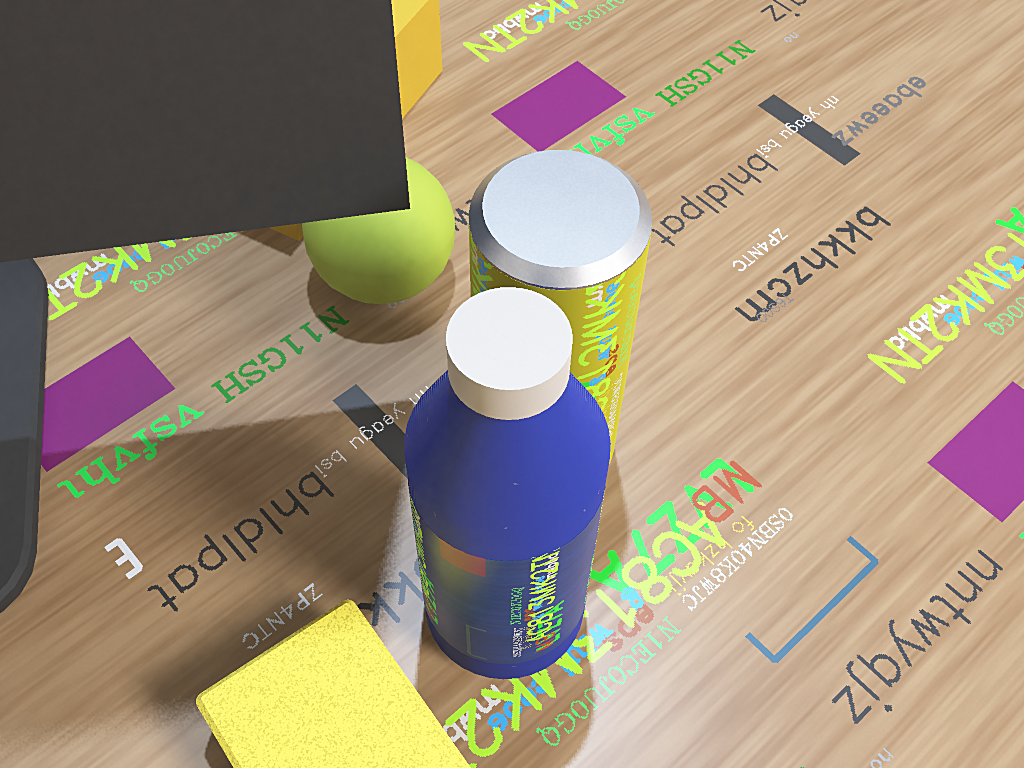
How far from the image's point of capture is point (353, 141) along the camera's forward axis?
34.8 cm

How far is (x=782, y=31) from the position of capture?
0.572m

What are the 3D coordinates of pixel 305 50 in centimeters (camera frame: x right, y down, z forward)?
(-5.7, -9.3, 31.7)

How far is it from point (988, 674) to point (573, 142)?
28.6cm

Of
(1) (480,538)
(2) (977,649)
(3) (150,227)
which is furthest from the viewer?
(2) (977,649)

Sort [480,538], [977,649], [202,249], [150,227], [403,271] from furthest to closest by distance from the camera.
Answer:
[202,249] → [403,271] → [977,649] → [150,227] → [480,538]

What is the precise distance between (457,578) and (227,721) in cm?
8.9

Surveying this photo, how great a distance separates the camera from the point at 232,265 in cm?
48.4

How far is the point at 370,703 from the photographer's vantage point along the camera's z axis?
0.352 metres

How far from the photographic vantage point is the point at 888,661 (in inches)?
15.41

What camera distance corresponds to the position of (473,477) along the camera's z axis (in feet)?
0.942

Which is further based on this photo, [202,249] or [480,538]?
[202,249]

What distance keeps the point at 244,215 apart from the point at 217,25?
7.4cm

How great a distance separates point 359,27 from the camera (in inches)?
12.35

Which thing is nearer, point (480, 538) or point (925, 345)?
point (480, 538)

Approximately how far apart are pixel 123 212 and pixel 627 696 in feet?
0.744

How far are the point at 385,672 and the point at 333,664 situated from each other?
0.055ft

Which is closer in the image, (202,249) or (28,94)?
(28,94)

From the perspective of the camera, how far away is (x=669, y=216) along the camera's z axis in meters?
0.503

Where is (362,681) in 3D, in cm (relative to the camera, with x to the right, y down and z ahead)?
(-4.7, 9.3, 35.6)

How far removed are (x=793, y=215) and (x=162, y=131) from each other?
0.934 ft

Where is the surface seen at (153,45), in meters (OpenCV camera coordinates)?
(-0.096, -0.091, 0.306)

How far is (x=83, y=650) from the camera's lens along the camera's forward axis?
390 mm
